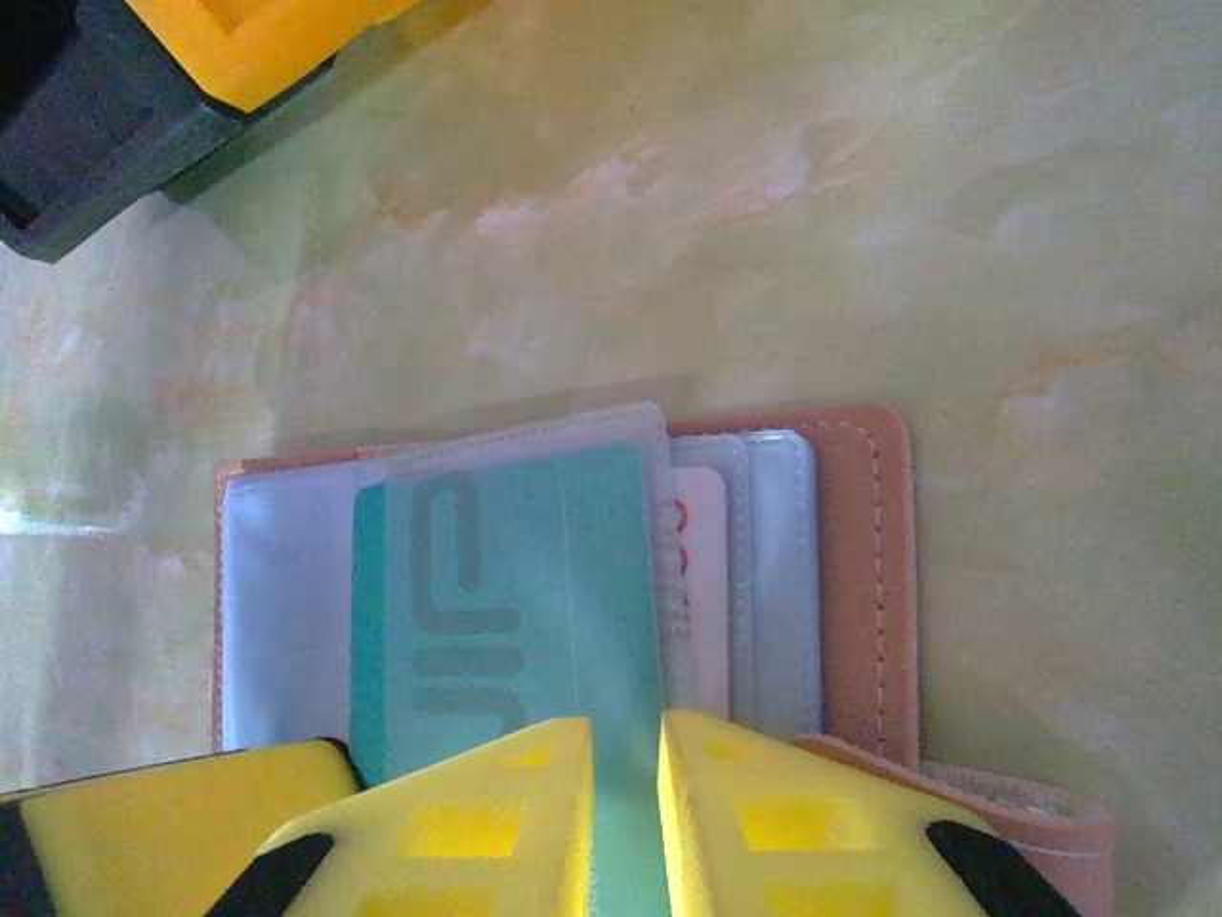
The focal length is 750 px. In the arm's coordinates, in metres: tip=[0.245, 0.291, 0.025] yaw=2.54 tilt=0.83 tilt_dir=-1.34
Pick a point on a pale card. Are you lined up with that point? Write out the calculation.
Pale card: at (699, 562)
Spot straight below the gripper: (636, 748)
Gap right in the image ≈ 0.009 m
Gap up in the image ≈ 0.023 m
Image right, in the arm's axes = (cos(yaw), sin(yaw)) = (cos(2.54), sin(2.54)) = (-0.824, 0.566)
Image up, in the arm's axes = (-sin(yaw), cos(yaw)) = (-0.566, -0.824)
Move = gap right × image right + gap up × image up = 0.009 × (-0.824, 0.566) + 0.023 × (-0.566, -0.824) = (-0.020, -0.014) m
Target = tip + move = (0.245, 0.291) + (-0.020, -0.014) = (0.225, 0.277) m
Length of the move = √((-0.020)² + (-0.014)²) = 0.024 m
Lined up (within 0.02 m)? 0.024 ≥ 0.02, so no
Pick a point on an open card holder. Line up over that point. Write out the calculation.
Open card holder: at (873, 572)
Spot straight below the gripper: (636, 748)
Gap right in the image ≈ 0.029 m
Gap up in the image ≈ 0.022 m
Image right, in the arm's axes = (cos(yaw), sin(yaw)) = (cos(2.54), sin(2.54)) = (-0.824, 0.566)
Image up, in the arm's axes = (-sin(yaw), cos(yaw)) = (-0.566, -0.824)
Move = gap right × image right + gap up × image up = 0.029 × (-0.824, 0.566) + 0.022 × (-0.566, -0.824) = (-0.036, -0.002) m
Target = tip + move = (0.245, 0.291) + (-0.036, -0.002) = (0.209, 0.289) m
Length of the move = √((-0.036)² + (-0.002)²) = 0.036 m
Lined up before moving (within 0.02 m)? 0.036 ≥ 0.02, so no
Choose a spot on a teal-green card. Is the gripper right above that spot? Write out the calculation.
Teal-green card: at (506, 610)
Spot straight below the gripper: (636, 748)
Gap right in the image ≈ -0.021 m
Gap up in the image ≈ 0.016 m
Image right, in the arm's axes = (cos(yaw), sin(yaw)) = (cos(2.54), sin(2.54)) = (-0.824, 0.566)
Image up, in the arm's axes = (-sin(yaw), cos(yaw)) = (-0.566, -0.824)
Move = gap right × image right + gap up × image up = -0.021 × (-0.824, 0.566) + 0.016 × (-0.566, -0.824) = (0.008, -0.025) m
Target = tip + move = (0.245, 0.291) + (0.008, -0.025) = (0.253, 0.266) m
Length of the move = √(0.008² + (-0.025)²) = 0.026 m
Lined up (within 0.02 m)? 0.026 ≥ 0.02, so no
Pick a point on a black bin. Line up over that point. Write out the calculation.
Black bin: at (77, 144)
Spot straight below the gripper: (636, 748)
Gap right in the image ≈ -0.129 m
Gap up in the image ≈ 0.115 m
Image right, in the arm's axes = (cos(yaw), sin(yaw)) = (cos(2.54), sin(2.54)) = (-0.824, 0.566)
Image up, in the arm's axes = (-sin(yaw), cos(yaw)) = (-0.566, -0.824)
Move = gap right × image right + gap up × image up = -0.129 × (-0.824, 0.566) + 0.115 × (-0.566, -0.824) = (0.041, -0.168) m
Target = tip + move = (0.245, 0.291) + (0.041, -0.168) = (0.286, 0.123) m
Length of the move = √(0.041² + (-0.168)²) = 0.173 m
Lined up before moving (within 0.02 m)? 0.173 ≥ 0.02, so no
